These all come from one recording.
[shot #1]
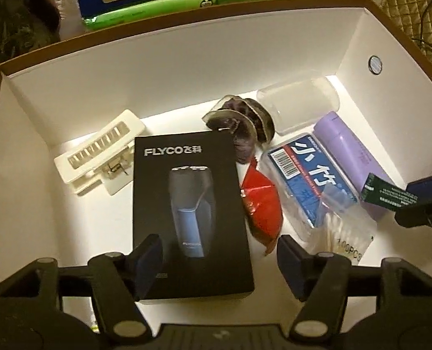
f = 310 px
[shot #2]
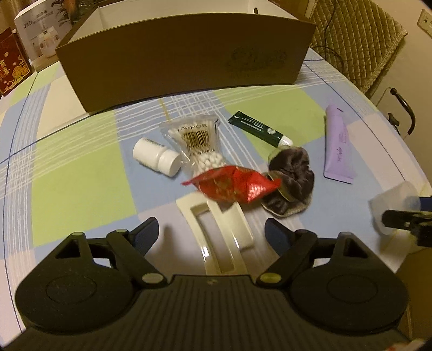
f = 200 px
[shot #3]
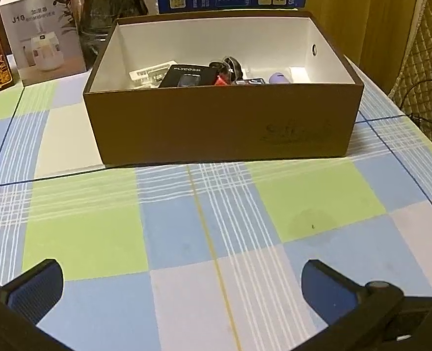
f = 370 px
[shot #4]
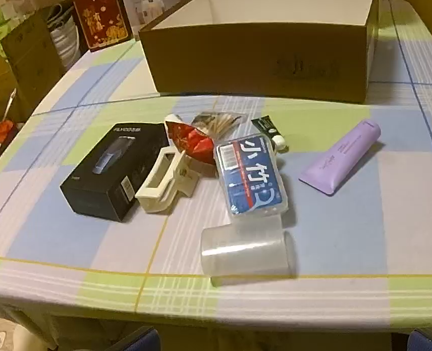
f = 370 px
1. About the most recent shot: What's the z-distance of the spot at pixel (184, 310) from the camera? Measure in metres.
~0.308 m.
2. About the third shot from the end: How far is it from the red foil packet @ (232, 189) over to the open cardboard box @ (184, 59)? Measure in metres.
~0.174 m.
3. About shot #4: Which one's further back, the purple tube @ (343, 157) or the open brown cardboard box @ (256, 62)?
The open brown cardboard box.
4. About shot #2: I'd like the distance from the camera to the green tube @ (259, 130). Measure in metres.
~0.226 m.
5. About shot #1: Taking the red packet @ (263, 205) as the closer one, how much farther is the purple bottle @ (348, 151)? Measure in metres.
~0.049 m.
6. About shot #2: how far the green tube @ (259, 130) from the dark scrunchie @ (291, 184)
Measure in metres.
~0.083 m.
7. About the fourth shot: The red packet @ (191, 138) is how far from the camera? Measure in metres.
~0.416 m.
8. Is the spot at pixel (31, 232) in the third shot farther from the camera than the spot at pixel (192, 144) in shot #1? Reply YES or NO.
YES.
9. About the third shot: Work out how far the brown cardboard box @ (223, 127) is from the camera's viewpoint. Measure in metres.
~0.441 m.
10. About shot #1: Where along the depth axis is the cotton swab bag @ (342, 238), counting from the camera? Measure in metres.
~0.209 m.
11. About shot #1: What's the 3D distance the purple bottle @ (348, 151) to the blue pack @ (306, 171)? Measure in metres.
~0.058 m.
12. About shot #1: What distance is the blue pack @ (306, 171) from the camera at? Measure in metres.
~0.246 m.
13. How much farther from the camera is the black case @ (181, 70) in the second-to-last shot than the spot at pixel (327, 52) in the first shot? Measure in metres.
0.267 m.
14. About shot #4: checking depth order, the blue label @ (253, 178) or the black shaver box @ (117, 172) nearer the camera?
The blue label.
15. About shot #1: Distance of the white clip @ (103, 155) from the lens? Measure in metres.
~0.246 m.
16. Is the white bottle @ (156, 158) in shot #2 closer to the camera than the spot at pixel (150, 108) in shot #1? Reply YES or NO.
YES.
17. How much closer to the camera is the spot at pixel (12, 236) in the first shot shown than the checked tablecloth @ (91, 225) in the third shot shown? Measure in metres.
0.256 m.
